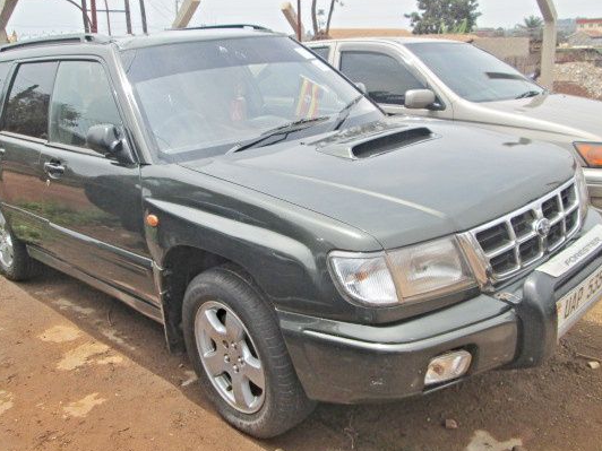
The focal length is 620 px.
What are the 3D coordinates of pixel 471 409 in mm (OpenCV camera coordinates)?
(814, 881, 3007)

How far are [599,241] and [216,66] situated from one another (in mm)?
2220

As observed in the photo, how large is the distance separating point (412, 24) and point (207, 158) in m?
61.7

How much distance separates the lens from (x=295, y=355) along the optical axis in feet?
7.99

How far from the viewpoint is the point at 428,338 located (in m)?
2.23

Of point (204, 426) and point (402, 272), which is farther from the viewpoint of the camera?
point (204, 426)

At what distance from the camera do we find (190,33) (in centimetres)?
386

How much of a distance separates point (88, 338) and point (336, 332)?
2.38 meters

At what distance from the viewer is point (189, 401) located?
325cm

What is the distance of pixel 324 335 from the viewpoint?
2.31m

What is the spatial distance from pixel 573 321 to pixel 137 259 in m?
2.12

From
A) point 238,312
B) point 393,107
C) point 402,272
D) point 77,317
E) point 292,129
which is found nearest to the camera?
point 402,272

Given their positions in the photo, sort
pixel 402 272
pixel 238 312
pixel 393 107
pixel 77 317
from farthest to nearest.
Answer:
pixel 393 107, pixel 77 317, pixel 238 312, pixel 402 272

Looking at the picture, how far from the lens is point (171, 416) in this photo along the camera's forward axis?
3.13 metres

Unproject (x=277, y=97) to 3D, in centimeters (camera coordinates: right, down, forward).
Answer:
(-14, -75, 364)

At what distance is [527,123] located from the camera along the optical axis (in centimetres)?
501

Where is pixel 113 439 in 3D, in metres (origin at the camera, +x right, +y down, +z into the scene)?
(-0.89, 1.02, 2.99)

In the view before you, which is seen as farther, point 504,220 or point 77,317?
point 77,317

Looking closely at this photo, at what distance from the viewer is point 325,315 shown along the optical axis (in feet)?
7.61

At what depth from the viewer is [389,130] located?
10.8 feet

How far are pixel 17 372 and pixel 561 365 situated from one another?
3100mm

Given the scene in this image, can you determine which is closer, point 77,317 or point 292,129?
point 292,129

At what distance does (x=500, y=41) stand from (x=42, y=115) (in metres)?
30.8
